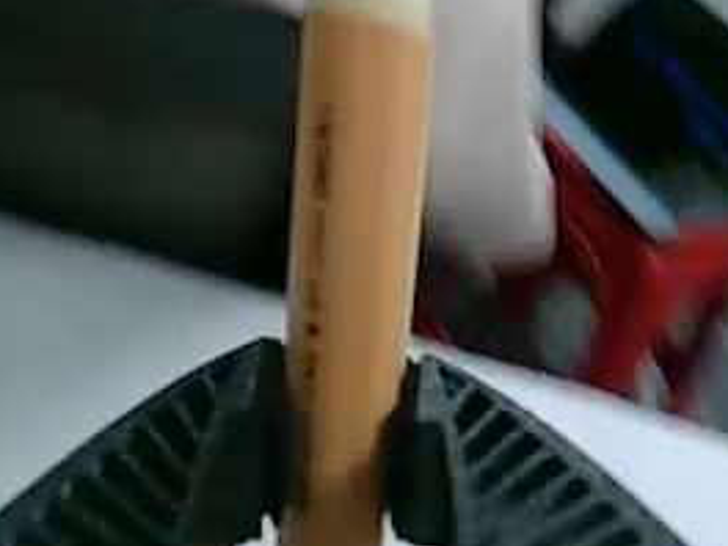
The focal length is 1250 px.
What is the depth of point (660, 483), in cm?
56.0
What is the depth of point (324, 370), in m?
0.129
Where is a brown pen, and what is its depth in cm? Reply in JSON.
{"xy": [365, 17], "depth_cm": 12.3}
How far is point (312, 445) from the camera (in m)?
0.131
